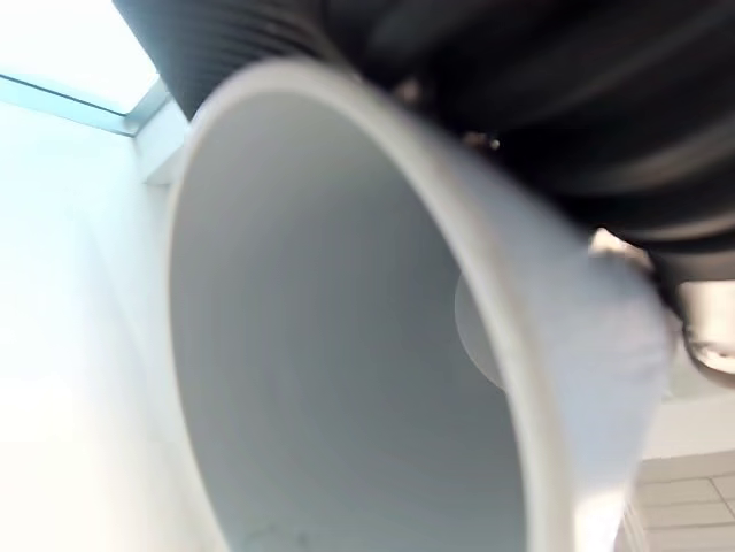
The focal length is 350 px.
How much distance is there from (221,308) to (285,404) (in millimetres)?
36

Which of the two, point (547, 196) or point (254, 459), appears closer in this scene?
point (547, 196)

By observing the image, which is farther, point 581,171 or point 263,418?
point 263,418

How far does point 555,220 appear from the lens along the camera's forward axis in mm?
66

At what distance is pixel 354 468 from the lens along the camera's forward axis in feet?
0.360

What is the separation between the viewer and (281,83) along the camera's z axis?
63mm

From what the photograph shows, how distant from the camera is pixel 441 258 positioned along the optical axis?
0.137 meters

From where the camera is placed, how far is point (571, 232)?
0.223 ft

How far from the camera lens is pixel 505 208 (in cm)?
5.3

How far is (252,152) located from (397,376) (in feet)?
0.298

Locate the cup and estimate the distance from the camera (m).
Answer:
[346, 344], 0.125 m

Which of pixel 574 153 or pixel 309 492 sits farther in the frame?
pixel 309 492

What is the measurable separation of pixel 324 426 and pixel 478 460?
0.051m

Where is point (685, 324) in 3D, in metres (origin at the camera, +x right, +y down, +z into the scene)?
(0.080, 0.010, 0.092)

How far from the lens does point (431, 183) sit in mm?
47

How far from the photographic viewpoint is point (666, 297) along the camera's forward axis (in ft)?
0.299

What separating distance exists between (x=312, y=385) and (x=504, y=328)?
88mm

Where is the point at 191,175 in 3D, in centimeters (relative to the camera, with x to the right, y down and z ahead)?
(-4.4, -2.6, 8.3)
